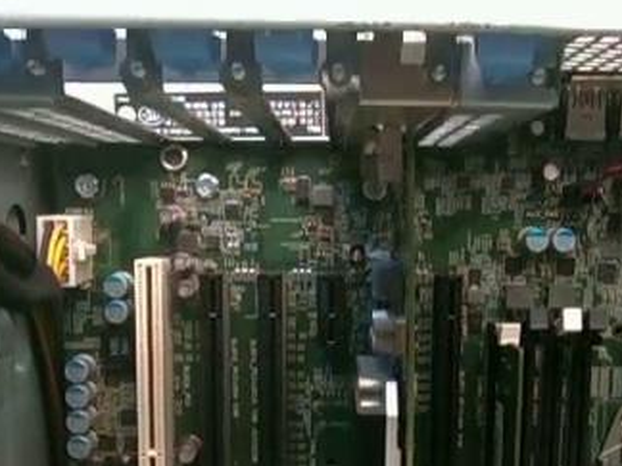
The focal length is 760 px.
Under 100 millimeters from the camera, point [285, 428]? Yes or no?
No

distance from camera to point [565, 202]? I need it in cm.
Maybe 26.3 centimeters.

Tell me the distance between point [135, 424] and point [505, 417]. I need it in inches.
The distance is about 5.2 inches.

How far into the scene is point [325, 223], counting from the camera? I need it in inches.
Point [325, 223] sits about 10.5 inches away.

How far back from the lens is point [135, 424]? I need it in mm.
Estimated at 271 millimeters.

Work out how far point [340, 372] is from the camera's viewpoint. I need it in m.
Roughly 0.268 meters.

